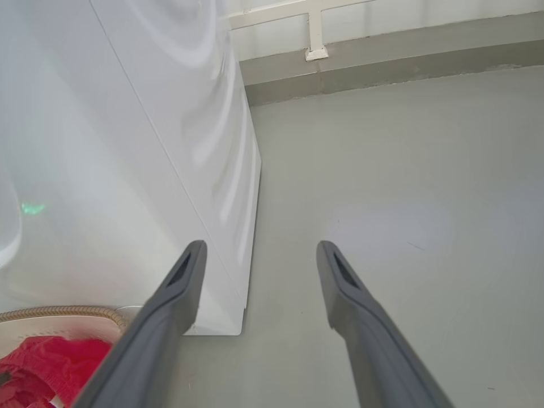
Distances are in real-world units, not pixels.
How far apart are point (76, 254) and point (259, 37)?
3.494 feet

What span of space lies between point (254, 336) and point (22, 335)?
35.1 centimetres

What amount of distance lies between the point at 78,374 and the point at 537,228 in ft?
2.358

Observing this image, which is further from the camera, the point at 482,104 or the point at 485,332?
the point at 482,104

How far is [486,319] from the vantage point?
1.269 feet

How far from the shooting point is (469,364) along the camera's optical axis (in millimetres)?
349

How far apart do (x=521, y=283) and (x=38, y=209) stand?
605 mm

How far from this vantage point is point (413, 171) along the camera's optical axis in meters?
0.630

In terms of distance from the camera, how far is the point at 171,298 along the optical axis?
74 mm

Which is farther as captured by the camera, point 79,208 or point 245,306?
point 245,306

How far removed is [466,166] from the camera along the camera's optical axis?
1.997 feet

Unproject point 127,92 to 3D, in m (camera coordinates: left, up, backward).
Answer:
(0.099, 0.076, -0.187)

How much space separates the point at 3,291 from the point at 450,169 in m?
0.807

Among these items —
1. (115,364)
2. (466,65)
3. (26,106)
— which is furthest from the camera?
(466,65)

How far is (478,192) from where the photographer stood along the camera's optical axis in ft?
1.809

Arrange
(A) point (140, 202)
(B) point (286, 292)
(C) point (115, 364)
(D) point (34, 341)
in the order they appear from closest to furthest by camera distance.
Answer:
(C) point (115, 364), (A) point (140, 202), (D) point (34, 341), (B) point (286, 292)

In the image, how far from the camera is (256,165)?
664mm

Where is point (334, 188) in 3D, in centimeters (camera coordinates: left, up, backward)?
(-13.7, 3.4, -63.9)

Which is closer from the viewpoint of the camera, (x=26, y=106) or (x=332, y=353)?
(x=26, y=106)

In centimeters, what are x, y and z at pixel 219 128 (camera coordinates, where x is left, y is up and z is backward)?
(7.3, 10.4, -38.7)

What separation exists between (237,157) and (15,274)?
0.347m

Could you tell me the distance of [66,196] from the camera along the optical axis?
0.198m

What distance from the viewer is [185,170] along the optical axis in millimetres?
267
